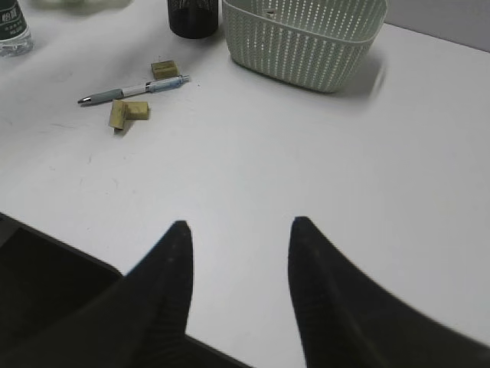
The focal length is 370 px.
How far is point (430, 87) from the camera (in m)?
0.54
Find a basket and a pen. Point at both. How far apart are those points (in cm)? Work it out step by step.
Basket: pixel (308, 44), depth: about 45.7 cm
Pen: pixel (155, 86), depth: about 49.3 cm
Offset across the image: about 19.9 cm
Depth offset = 49.3 - 45.7 = 3.6 cm
Total distance = sqrt(offset across the image^2 + depth offset^2) = sqrt(19.9^2 + 3.6^2) = 20.2 cm
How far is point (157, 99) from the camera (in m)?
0.49
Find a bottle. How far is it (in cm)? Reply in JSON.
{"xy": [16, 41], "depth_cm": 51.0}
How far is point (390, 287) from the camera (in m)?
0.35
